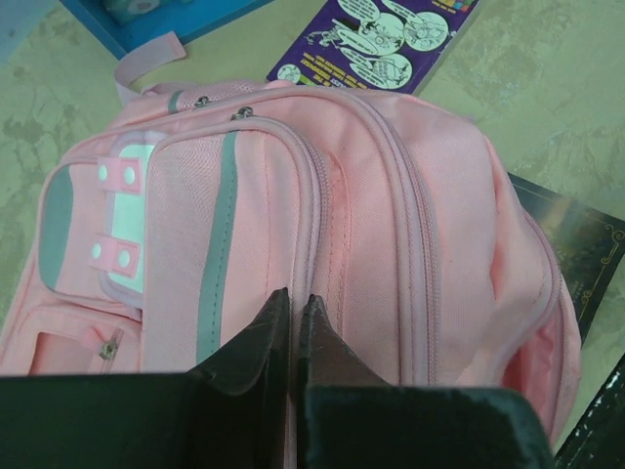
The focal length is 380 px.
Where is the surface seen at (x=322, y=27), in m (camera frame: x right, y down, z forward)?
(0.004, -0.213, 0.384)

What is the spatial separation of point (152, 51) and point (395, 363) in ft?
1.369

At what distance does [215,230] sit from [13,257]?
0.368 m

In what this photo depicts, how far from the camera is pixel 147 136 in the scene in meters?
0.187

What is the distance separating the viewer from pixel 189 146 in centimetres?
16.3

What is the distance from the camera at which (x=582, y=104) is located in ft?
1.235

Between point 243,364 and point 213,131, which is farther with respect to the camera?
point 213,131

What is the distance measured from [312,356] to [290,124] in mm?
112

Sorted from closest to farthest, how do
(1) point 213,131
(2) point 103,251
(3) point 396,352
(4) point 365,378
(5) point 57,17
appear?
(4) point 365,378
(3) point 396,352
(1) point 213,131
(2) point 103,251
(5) point 57,17

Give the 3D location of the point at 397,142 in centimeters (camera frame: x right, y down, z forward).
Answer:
(3.1, -3.8, 15.1)

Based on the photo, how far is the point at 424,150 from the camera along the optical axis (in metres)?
0.157

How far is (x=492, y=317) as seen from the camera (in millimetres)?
157

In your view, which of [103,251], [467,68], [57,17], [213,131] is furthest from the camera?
[57,17]

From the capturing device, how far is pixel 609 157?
368 millimetres

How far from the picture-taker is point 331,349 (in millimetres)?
90

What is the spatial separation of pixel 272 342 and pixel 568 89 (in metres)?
0.426

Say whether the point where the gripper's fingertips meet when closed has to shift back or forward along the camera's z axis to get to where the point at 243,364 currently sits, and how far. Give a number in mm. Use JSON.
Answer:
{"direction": "back", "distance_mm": 69}

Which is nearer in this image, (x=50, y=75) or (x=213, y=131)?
(x=213, y=131)

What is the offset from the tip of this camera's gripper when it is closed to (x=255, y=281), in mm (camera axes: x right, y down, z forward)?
(-17, -7, 1)

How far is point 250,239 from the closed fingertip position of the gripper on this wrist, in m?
0.030

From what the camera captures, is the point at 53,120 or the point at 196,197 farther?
the point at 53,120

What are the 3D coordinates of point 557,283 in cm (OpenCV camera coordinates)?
(10.3, 2.0, 16.3)

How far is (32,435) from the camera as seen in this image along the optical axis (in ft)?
0.098

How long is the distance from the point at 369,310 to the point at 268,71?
34.0 centimetres

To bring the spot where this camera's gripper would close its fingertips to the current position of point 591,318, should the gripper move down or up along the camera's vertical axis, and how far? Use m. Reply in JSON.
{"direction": "down", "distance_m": 0.046}

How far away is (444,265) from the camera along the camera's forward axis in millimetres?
150

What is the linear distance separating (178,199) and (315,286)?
0.243 ft
